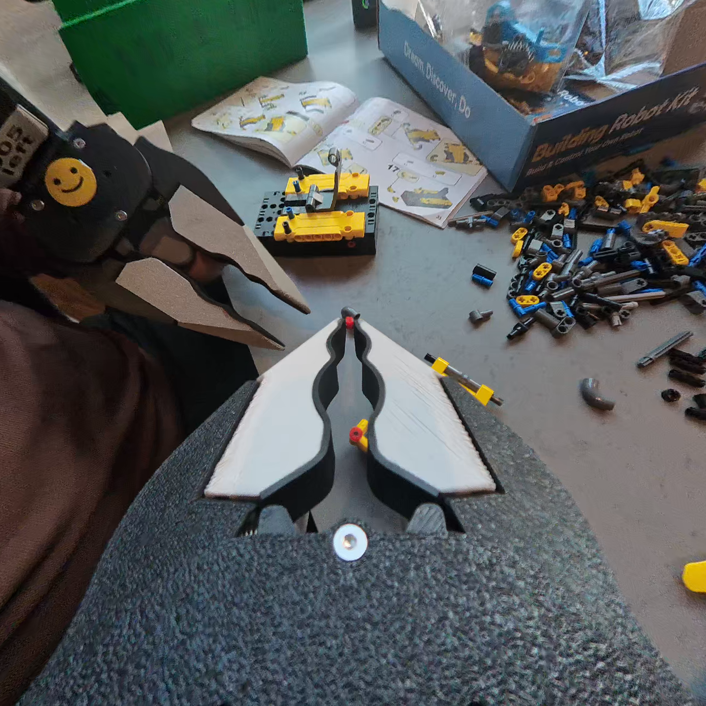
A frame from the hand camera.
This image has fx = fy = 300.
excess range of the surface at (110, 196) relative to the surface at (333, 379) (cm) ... 5.5
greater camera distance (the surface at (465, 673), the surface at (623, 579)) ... surface at (623, 579)
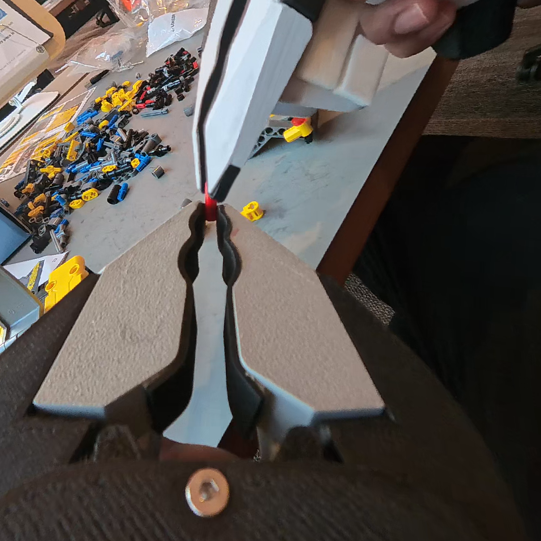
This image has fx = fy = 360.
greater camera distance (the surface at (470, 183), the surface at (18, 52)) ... surface at (18, 52)
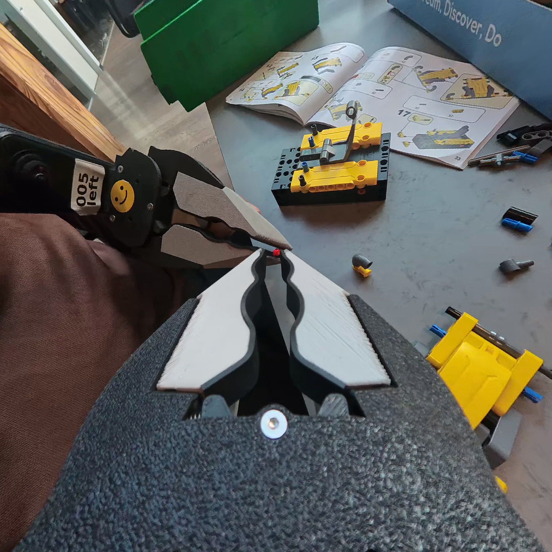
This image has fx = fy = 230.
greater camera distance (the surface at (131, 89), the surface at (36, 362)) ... surface at (131, 89)
